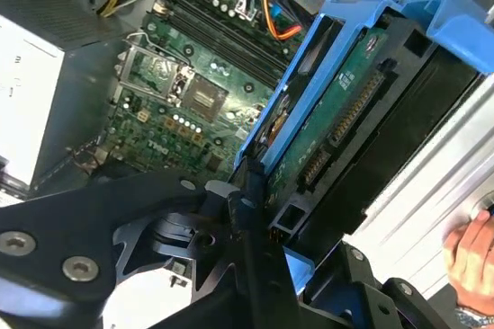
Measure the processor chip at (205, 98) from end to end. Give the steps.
Actual size ≈ 4.2 cm
Edge pixels: (188, 89), (221, 107)
Apparent size = sqrt((221 - 188)^2 + (107 - 89)^2) = 38 px
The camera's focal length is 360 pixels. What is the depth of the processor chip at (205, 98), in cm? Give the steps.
Distance = focal length * actual size / apparent size = 360 * 4.2 / 38 = 39.8 cm
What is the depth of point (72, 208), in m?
0.083
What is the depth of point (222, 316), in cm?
7.8
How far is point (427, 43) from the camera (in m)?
0.095
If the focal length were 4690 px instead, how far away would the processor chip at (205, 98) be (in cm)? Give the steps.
Distance = focal length * actual size / apparent size = 4690 * 4.2 / 38 = 518.4 cm
